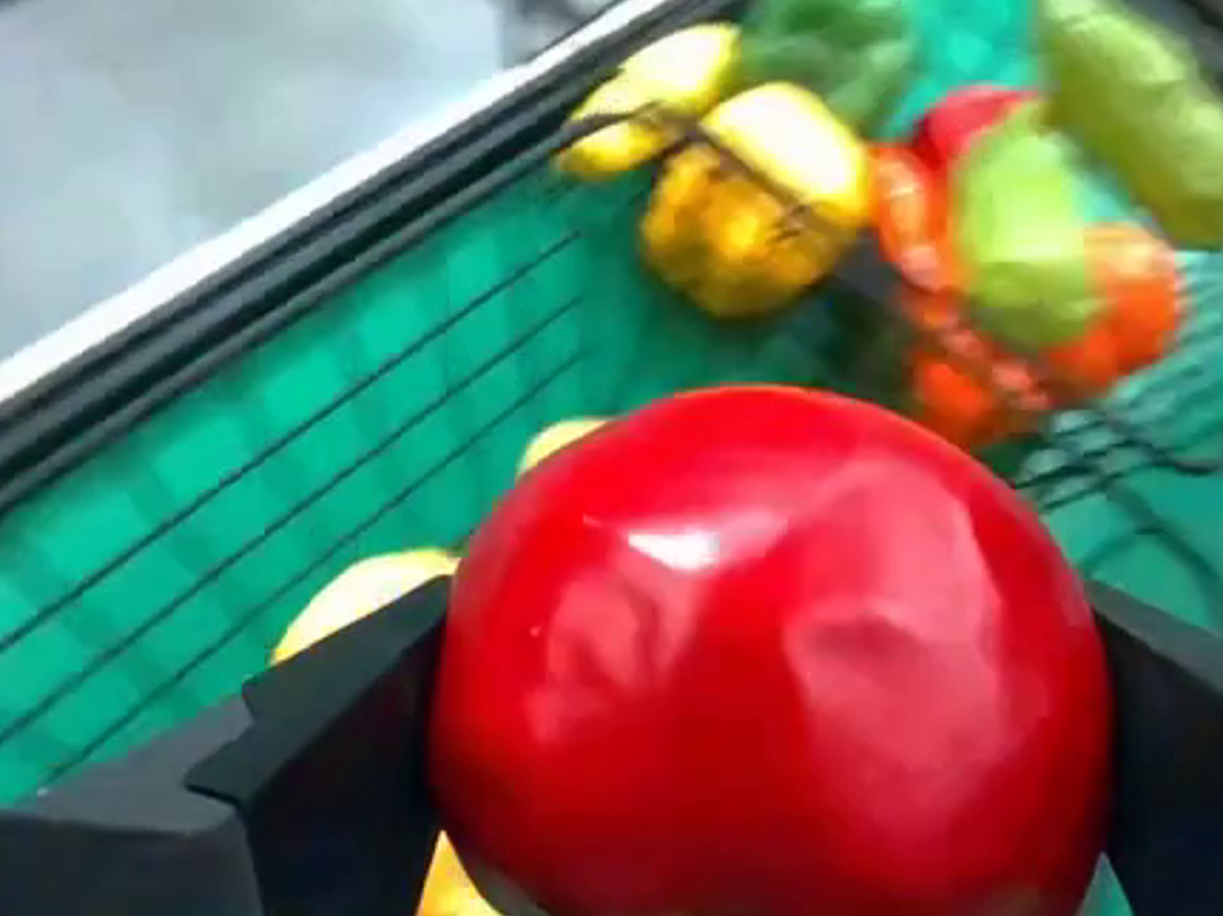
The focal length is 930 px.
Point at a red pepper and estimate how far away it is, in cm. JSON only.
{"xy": [772, 752], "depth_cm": 7.3}
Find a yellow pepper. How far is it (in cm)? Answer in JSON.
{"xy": [740, 254], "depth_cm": 34.2}
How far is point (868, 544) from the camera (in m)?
0.078
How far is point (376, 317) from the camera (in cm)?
35.2
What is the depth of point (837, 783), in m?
0.072
